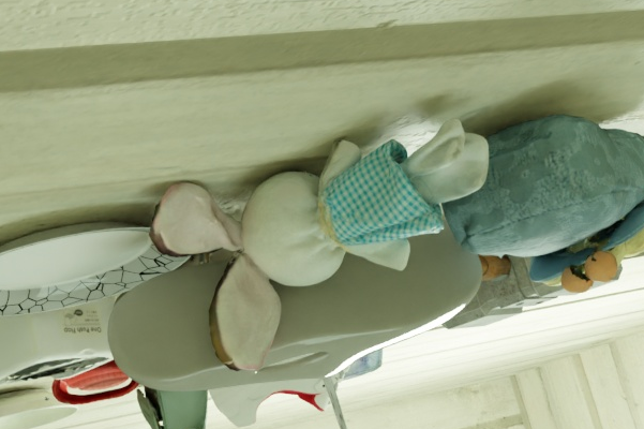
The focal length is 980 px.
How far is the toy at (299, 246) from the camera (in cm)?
62.7
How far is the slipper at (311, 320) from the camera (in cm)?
70.9
